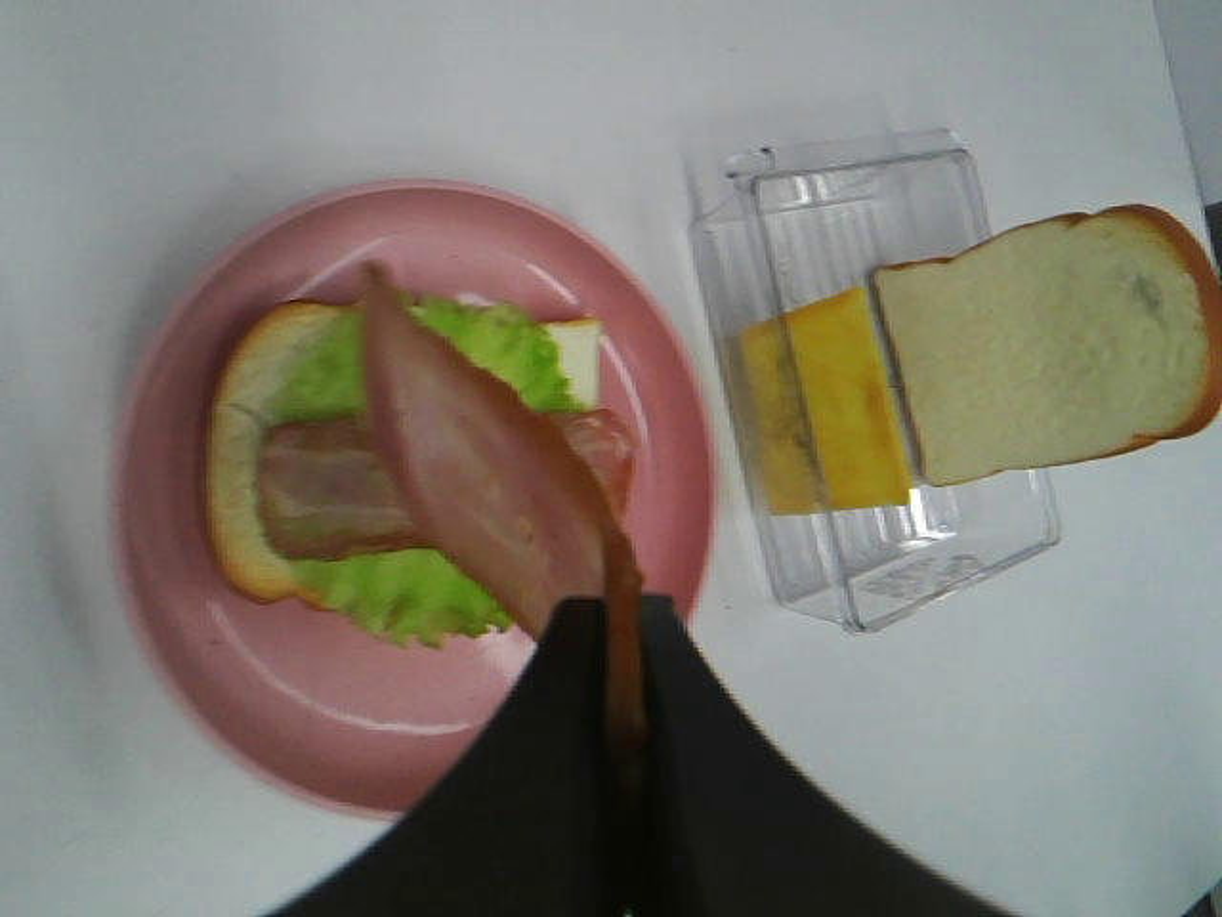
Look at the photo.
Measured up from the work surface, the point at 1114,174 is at 0 centimetres.
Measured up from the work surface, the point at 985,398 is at 5 centimetres.
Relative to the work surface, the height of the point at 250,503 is 3 centimetres.
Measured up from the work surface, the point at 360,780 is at 2 centimetres.
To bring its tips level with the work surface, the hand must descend 22 centimetres.
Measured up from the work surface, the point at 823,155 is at 4 centimetres.
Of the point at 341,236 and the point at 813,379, the point at 341,236 is lower.
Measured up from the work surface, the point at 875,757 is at 0 centimetres.
